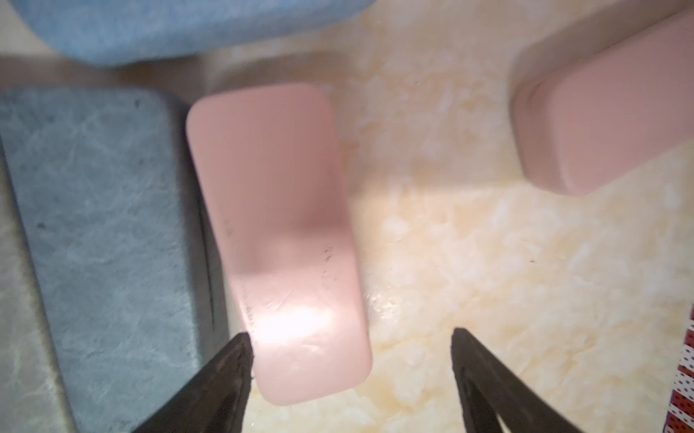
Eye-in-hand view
Say how far the tool tip is from the light blue case at (x=188, y=22). Round it.
approx. 14 centimetres
Say how far the tool tip is from the blue-grey case at (x=105, y=232). Round it.
approx. 12 centimetres
